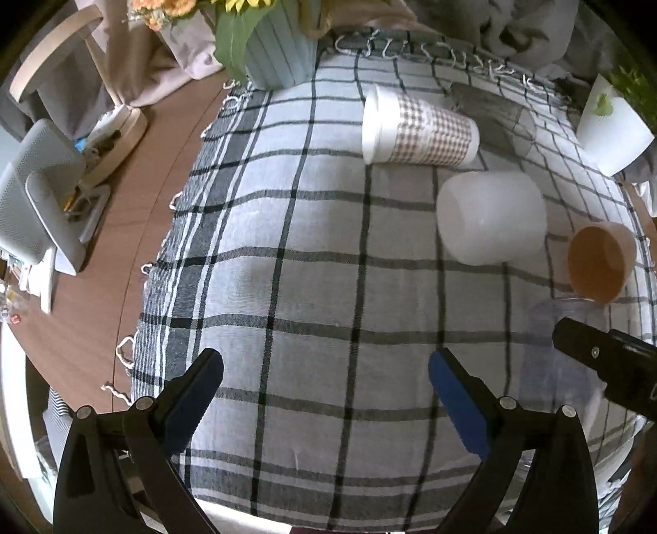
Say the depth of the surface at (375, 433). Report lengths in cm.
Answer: That's 14.5 cm.
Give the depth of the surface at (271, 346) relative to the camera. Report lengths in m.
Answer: Close to 0.170 m.
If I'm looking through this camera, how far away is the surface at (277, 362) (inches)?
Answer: It's roughly 6.5 in from the lens.
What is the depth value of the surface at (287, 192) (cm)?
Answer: Around 20.7 cm.
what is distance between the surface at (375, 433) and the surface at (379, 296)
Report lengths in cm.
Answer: About 9.7 cm.
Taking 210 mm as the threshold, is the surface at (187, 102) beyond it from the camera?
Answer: yes
